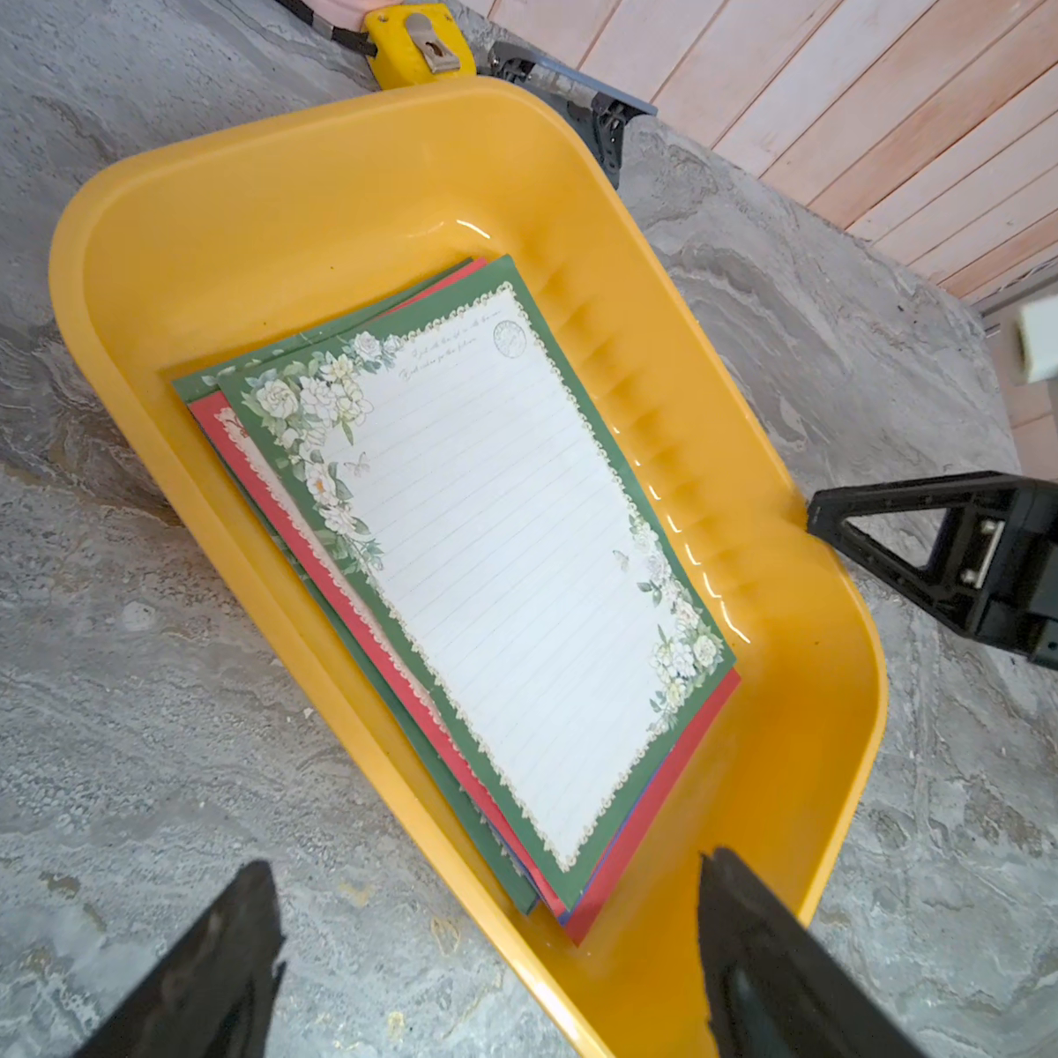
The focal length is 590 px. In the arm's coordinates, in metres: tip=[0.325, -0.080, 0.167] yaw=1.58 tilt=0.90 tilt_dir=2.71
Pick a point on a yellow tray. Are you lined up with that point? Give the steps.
Yellow tray: pixel (256, 229)
Where the gripper would land if lowered straight down: (302, 809)
Offset right in the image ≈ -0.044 m
Offset up in the image ≈ 0.196 m
Image right, in the arm's axes = (cos(yaw), sin(yaw)) = (cos(1.58), sin(1.58)) = (-0.009, 1.000)
Image up, in the arm's axes = (-sin(yaw), cos(yaw)) = (-1.000, -0.009)
Move = offset right · image right + offset up · image up = -0.044 · (-0.009, 1.000) + 0.196 · (-1.000, -0.009) = (-0.196, -0.046) m
Target = tip + move = (0.325, -0.080) + (-0.196, -0.046) = (0.129, -0.126) m
Distance to move = √((-0.196)² + (-0.046)²) = 0.201 m
Lined up (within 0.02 m)? 0.201 ≥ 0.02, so no
